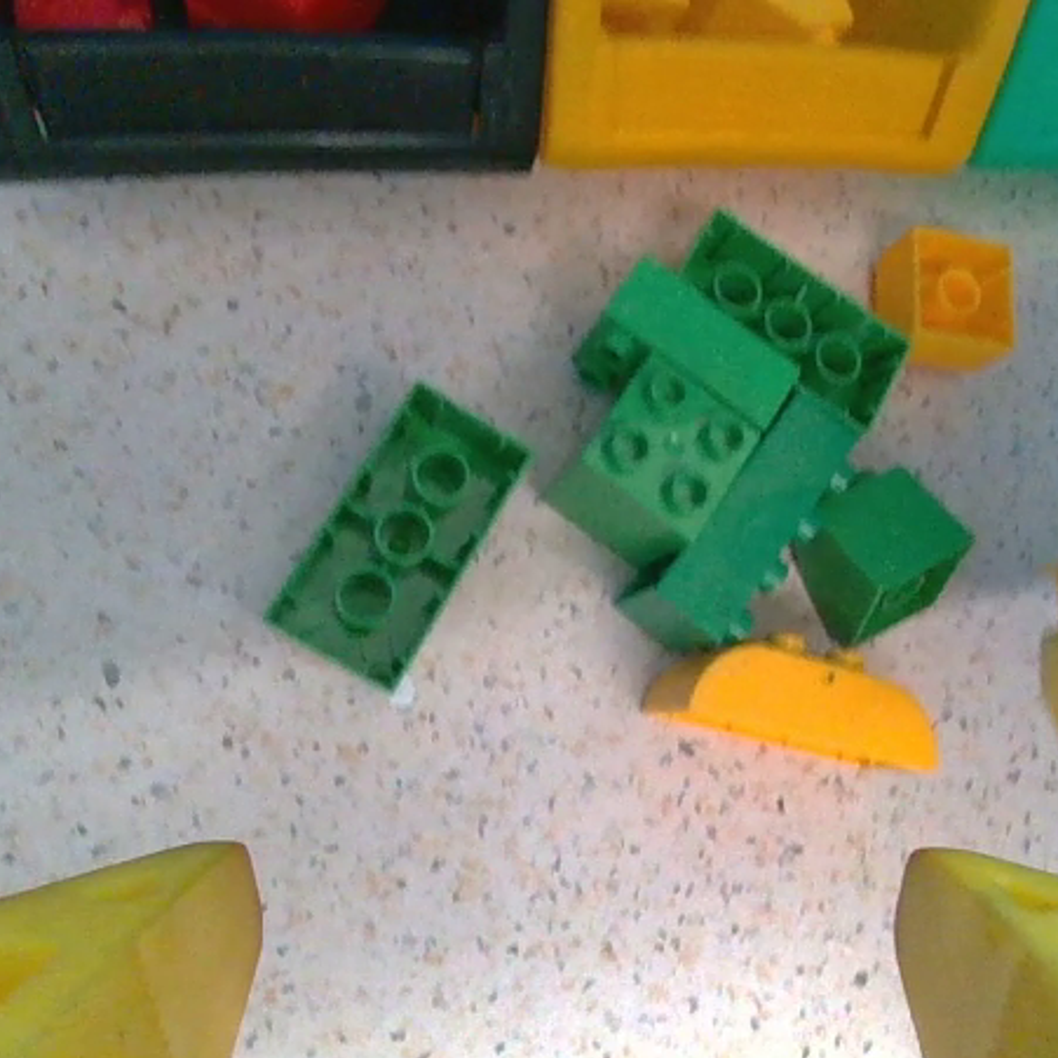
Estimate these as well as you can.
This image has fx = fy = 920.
Suppose the image is mirrored across its vertical midline. Is the half-round yellow brick @ (798,707) then right or left of centre? Answer in JSON. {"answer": "left"}
Sweeping upward from the bottom border of the picture, would the small orange brick @ (944,292) be reached before the half-round yellow brick @ (798,707)? Answer in JSON. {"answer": "no"}
If this photo were placed immediately to the left of another photo, would the small orange brick @ (944,292) be closer to the join than to this photo's outer edge? Answer in JSON. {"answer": "yes"}
